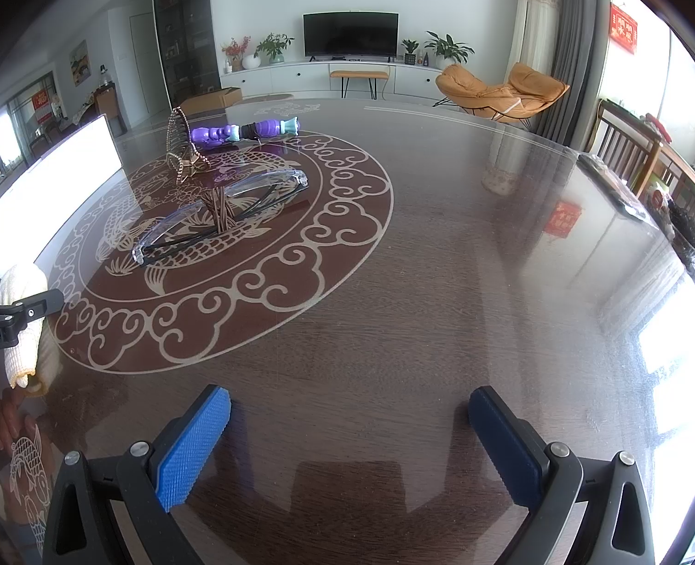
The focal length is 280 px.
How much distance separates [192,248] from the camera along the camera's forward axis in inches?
6.52

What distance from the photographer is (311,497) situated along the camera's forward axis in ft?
0.260

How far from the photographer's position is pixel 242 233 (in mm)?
173

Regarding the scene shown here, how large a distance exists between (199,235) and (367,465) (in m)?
0.169

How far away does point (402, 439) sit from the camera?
0.094 m

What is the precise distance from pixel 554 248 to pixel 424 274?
0.115m

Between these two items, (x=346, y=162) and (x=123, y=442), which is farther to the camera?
(x=346, y=162)

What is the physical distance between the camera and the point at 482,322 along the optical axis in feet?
0.419

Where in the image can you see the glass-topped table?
(435, 266)

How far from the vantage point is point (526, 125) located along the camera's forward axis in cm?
174.9

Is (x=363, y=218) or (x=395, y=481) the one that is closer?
(x=395, y=481)

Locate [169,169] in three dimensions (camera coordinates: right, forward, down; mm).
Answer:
(-203, 263, -134)

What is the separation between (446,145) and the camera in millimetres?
275

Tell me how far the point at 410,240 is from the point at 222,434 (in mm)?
142

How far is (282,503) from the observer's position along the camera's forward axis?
7.7 centimetres

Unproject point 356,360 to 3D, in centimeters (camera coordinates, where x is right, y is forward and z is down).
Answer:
(0.4, 11.6, 3.3)

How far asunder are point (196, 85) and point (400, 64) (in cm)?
219.9

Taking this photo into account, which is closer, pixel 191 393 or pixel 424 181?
pixel 191 393
